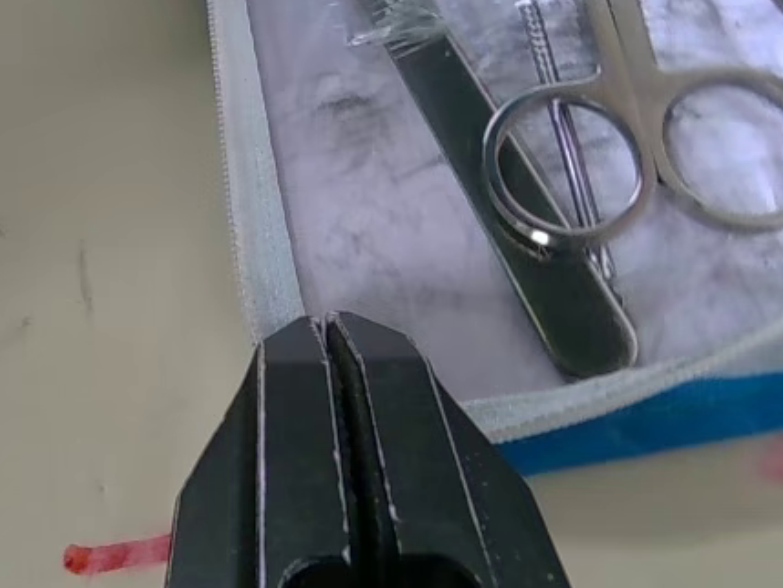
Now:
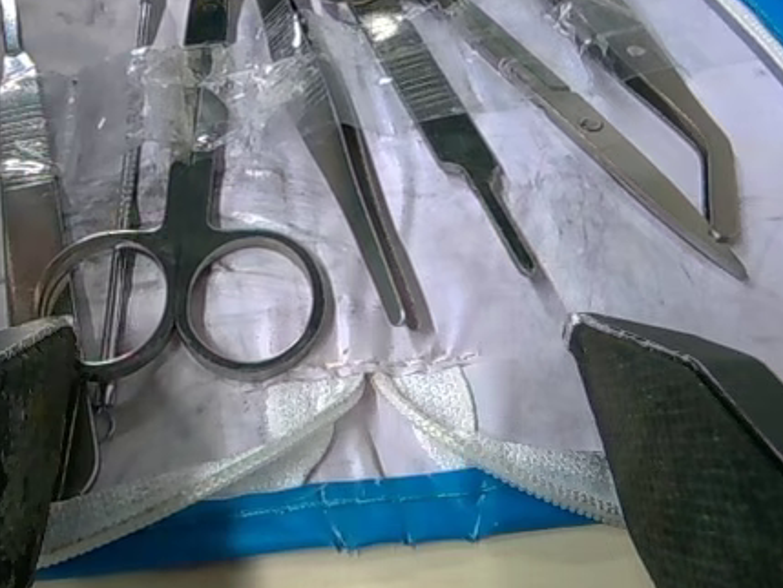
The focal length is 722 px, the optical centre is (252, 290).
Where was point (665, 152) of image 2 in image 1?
out of view
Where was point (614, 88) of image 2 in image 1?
out of view
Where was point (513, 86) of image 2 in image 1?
out of view
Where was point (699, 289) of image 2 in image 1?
out of view
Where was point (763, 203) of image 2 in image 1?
out of view
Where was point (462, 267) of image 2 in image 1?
out of view
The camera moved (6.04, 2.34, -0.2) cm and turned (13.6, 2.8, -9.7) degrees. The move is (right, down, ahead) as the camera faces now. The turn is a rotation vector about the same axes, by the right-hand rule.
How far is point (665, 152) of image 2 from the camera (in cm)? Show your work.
In image 1: out of view, so can't triangulate
Depth by eye ≈ 12.6 cm
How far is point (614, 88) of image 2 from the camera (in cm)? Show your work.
In image 1: out of view, so can't triangulate
Depth by eye ≈ 13.6 cm
